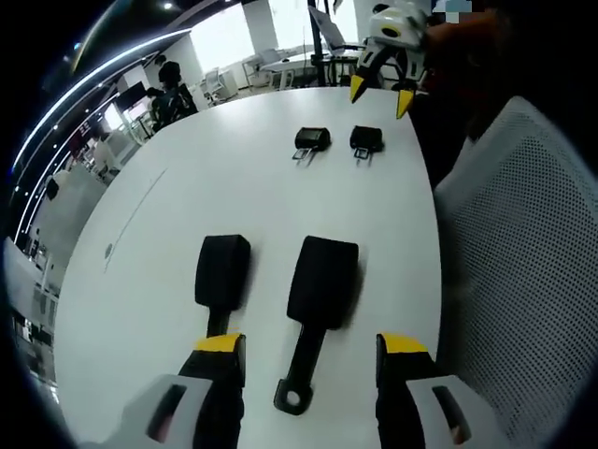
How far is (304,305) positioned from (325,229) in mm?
92

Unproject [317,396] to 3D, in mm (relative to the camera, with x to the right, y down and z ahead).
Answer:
(7, 135, 130)

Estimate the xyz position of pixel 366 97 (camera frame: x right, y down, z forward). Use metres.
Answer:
(0.153, -0.374, 0.414)

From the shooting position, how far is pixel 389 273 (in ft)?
0.589

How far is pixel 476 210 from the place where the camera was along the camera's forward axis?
159mm

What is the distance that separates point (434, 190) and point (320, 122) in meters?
0.255

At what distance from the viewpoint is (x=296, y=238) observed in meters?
0.214

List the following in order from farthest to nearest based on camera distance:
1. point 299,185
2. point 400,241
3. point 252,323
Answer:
point 299,185
point 400,241
point 252,323

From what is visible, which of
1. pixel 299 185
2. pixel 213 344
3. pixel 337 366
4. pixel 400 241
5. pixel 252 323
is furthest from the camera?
pixel 299 185

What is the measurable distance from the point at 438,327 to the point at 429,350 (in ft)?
0.076

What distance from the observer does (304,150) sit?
29.8cm

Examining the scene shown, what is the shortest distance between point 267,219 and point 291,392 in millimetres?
189

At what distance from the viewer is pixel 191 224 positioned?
25.2 centimetres

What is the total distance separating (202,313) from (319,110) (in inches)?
17.56

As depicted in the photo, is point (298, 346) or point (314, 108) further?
point (314, 108)

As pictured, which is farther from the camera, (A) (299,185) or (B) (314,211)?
(A) (299,185)

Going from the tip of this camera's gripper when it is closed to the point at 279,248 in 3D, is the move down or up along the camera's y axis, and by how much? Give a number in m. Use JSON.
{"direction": "up", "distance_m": 0.048}

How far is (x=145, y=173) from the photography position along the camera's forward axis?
40.2 cm

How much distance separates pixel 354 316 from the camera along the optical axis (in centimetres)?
16.4

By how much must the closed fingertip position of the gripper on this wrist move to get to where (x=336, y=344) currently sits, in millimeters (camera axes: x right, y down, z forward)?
(21, 33, 38)

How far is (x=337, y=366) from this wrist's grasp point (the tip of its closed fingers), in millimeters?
61

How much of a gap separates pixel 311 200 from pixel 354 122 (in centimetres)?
22.5

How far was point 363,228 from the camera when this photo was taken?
20.9 centimetres

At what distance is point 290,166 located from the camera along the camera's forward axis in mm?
282

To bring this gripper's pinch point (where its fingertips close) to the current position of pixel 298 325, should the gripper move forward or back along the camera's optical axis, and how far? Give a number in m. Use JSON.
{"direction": "forward", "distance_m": 0.052}

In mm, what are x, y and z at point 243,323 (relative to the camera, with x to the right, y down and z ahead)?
(-64, 82, 173)
